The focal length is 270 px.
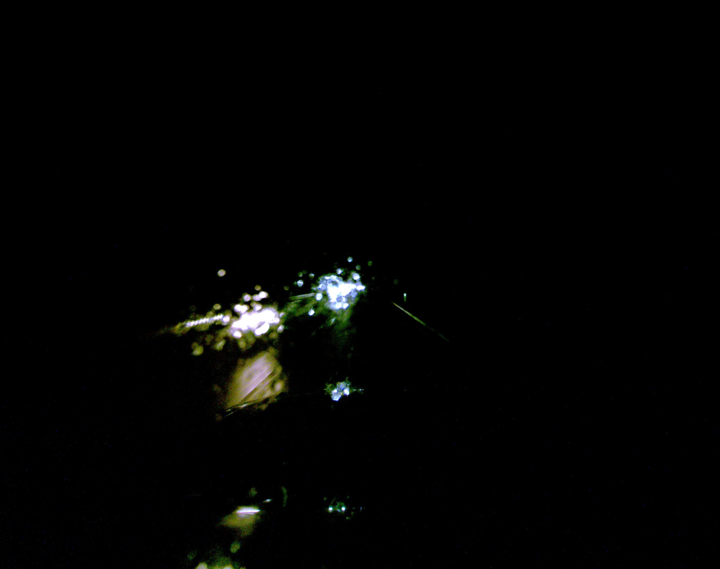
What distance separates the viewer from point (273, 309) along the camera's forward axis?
27.8 ft

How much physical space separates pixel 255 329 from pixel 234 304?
0.99m

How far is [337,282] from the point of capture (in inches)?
1357

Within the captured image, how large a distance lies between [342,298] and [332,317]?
70.9ft

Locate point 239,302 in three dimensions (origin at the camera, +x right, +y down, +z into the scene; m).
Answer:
(-3.74, 0.56, 8.02)

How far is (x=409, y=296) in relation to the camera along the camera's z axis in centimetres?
2370

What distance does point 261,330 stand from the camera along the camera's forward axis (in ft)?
26.4

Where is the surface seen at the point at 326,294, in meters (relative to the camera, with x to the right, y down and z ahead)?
(-4.89, 1.45, 34.07)

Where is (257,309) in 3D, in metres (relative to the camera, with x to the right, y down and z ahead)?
(-3.29, 0.79, 8.19)

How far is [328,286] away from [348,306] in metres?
15.1

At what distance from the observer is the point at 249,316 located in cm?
799

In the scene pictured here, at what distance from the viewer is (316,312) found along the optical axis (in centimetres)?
1549

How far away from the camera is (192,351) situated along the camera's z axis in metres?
6.59

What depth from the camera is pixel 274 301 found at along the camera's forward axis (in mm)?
8939

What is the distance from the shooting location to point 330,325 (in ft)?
33.1
